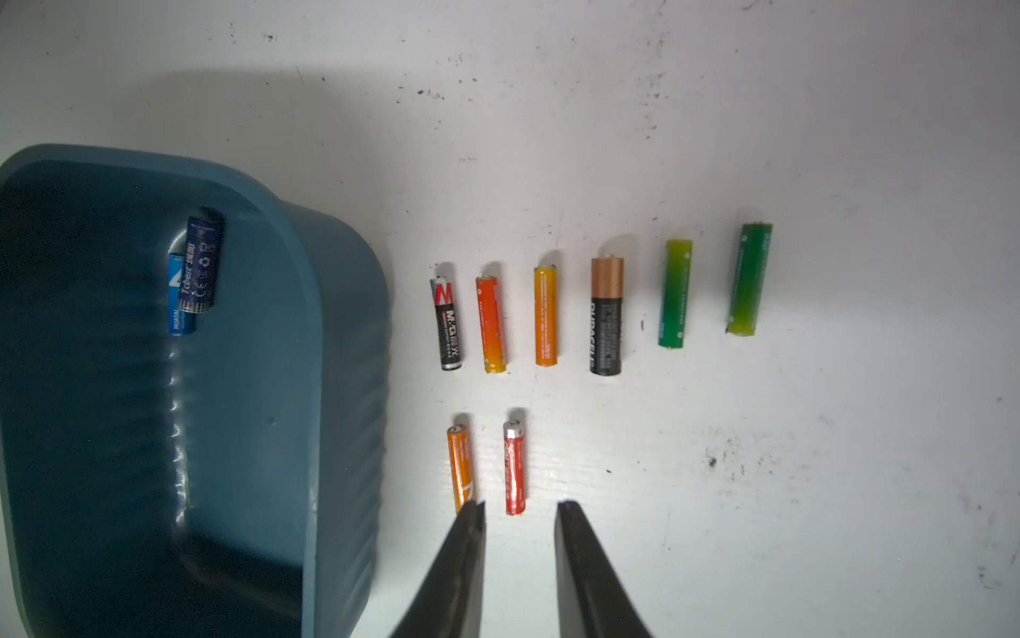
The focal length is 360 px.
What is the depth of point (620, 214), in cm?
15.8
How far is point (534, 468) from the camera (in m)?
0.18
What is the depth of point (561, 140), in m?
0.16
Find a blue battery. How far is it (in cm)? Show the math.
Location: (203, 229)
Edges: (193, 313), (206, 217)
Apparent span = √((206 - 193)² + (313 - 217)²) = 97 px
Physical span ≈ 4.9 cm
Distance = focal length · physical span / apparent span = 360 · 4.9 / 97 = 18.2 cm
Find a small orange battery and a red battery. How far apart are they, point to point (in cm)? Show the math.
Small orange battery: at (486, 284), depth ≈ 16.4 cm
Red battery: at (511, 428), depth ≈ 17.1 cm
Difference across the image ≈ 6.4 cm
Depth difference = 17.1 - 16.4 = 0.7 cm
Straight-line distance = √(difference across the image² + depth difference²) = √(6.4² + 0.7²) = 6.4 cm
